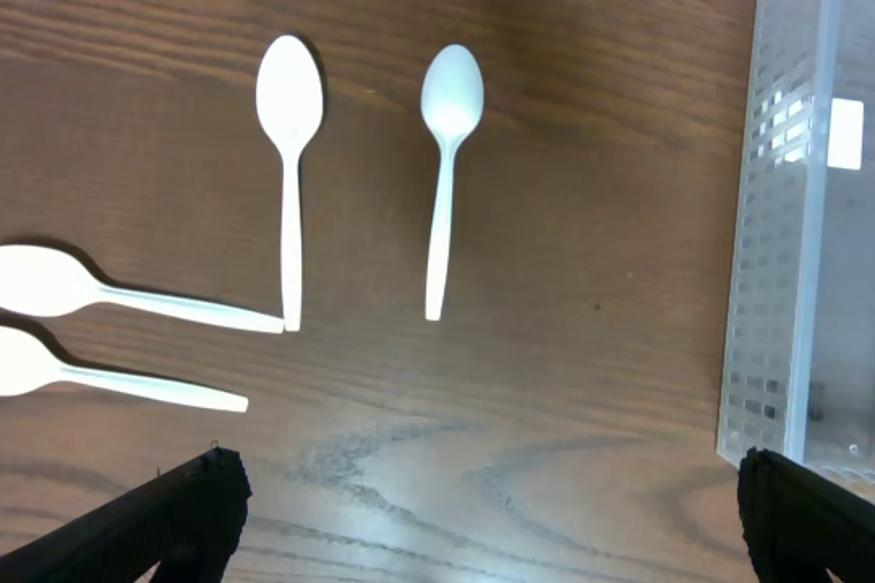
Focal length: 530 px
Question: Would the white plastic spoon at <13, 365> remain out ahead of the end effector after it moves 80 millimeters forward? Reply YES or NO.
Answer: YES.

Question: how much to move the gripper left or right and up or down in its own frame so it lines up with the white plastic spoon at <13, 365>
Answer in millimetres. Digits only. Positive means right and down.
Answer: (-263, 91)

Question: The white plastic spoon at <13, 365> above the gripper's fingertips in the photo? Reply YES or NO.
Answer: YES.

